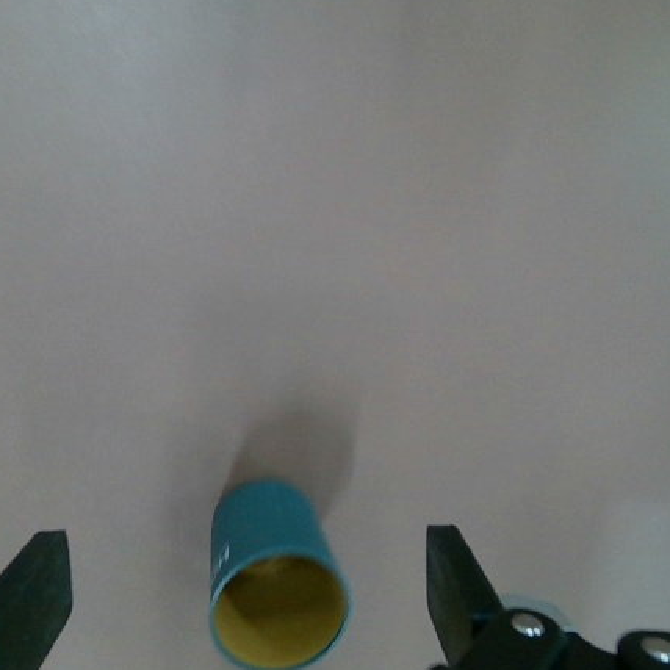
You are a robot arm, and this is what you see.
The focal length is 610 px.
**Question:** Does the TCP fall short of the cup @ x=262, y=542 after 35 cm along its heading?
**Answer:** no

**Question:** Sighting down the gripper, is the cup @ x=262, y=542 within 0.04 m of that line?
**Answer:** no

